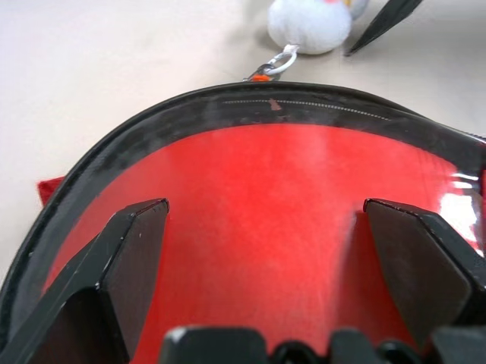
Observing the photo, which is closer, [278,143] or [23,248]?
[23,248]

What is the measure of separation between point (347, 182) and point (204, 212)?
56 mm

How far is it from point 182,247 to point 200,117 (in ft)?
0.191

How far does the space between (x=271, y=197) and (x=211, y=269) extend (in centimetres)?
3.5

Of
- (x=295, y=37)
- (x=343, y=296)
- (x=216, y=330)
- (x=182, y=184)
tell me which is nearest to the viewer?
(x=216, y=330)

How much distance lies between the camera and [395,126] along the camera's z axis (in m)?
0.124

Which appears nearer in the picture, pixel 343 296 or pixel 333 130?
pixel 343 296

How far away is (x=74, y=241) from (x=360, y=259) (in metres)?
0.100

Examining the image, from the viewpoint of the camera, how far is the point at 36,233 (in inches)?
4.06

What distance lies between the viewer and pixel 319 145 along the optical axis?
12.4cm

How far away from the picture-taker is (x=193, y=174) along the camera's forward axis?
121 mm

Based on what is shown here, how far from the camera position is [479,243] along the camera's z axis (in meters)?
0.098

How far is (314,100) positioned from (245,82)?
0.108 feet

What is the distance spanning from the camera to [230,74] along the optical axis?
0.178 metres

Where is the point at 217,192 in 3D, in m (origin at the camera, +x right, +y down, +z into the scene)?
(-0.010, 0.003, 0.116)

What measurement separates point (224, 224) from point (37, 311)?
6.3 centimetres

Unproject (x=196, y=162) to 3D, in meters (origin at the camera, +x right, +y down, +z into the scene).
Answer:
(-0.019, -0.009, 0.124)

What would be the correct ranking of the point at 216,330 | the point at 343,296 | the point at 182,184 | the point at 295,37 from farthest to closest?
the point at 295,37 → the point at 182,184 → the point at 343,296 → the point at 216,330

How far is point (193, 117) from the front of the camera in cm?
13.1

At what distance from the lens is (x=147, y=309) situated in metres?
0.082

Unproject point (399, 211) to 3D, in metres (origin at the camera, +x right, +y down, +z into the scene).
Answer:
(0.044, 0.008, 0.084)

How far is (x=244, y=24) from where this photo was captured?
0.700ft

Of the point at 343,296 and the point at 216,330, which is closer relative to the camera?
the point at 216,330
